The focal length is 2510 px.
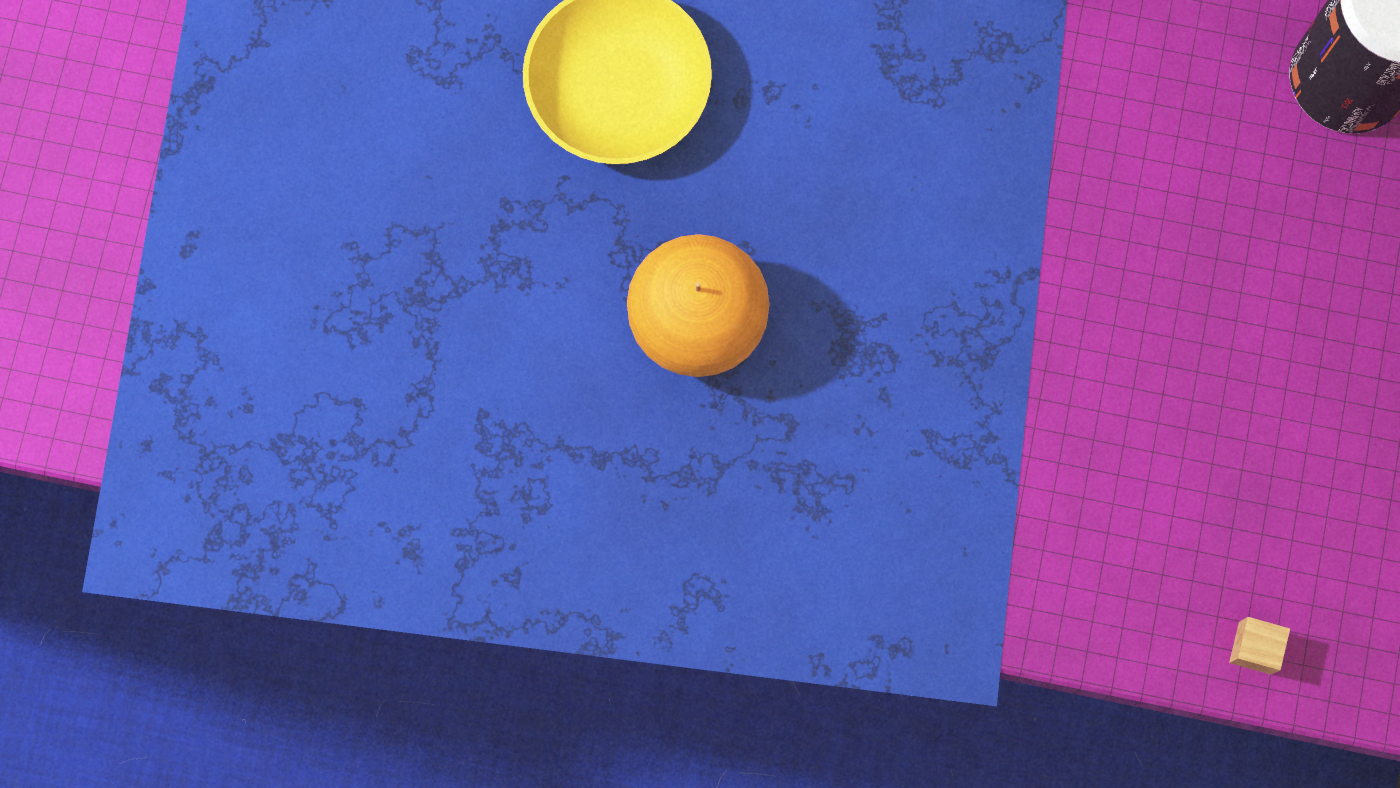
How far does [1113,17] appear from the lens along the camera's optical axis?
4.540ft

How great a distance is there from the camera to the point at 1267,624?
129.1 centimetres

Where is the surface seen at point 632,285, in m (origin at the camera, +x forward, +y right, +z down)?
(1.303, -0.035, -0.056)

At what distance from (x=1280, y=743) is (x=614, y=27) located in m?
0.964

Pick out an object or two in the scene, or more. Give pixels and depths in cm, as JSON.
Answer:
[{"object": "block", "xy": [1259, 645], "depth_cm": 128.9}]

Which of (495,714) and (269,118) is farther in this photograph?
(495,714)

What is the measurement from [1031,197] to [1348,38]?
19.0 cm

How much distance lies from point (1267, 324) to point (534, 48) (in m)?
0.421

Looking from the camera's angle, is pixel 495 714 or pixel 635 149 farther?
pixel 495 714

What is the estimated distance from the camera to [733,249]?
1.300 meters

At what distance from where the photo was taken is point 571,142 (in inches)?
53.15

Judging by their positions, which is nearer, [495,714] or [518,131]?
[518,131]

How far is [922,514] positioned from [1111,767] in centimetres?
77.1

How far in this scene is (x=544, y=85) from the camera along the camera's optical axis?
4.469 feet

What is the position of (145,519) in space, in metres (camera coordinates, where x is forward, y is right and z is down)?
(1.326, -0.293, 0.066)

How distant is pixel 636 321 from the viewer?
129.7cm

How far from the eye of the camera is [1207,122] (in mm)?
1371

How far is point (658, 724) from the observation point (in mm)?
2035
